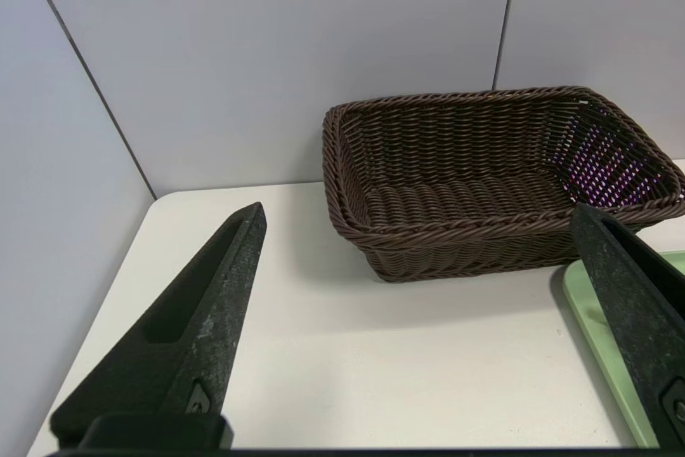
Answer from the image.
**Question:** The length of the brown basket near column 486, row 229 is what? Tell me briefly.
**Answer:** The longest side of the brown basket near column 486, row 229 is approximately 300 millimetres.

